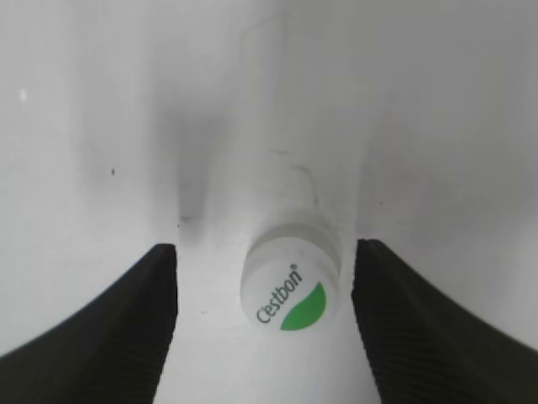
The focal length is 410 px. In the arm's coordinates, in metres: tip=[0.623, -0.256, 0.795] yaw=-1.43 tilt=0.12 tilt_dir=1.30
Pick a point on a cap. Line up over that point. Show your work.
Cap: pixel (290, 286)
Going straight down, the gripper lands at: (266, 273)
Gap right in the picture ≈ 0.007 m
Gap up in the picture ≈ -0.003 m
Picture right, in the arm's axes = (cos(yaw), sin(yaw)) = (cos(-1.43), sin(-1.43)) = (0.140, -0.990)
Picture up, in the arm's axes = (-sin(yaw), cos(yaw)) = (0.990, 0.140)
Move = gap right × picture right + gap up × picture up = 0.007 × (0.140, -0.990) + (-0.003) × (0.990, 0.140) = (-0.002, -0.007) m
New position = tip + move = (0.623, -0.256) + (-0.002, -0.007) = (0.621, -0.263) m
Length of the move = √((-0.002)² + (-0.007)²) = 0.007 m
Already lined up (within 0.02 m)? 0.007 < 0.02, so yes
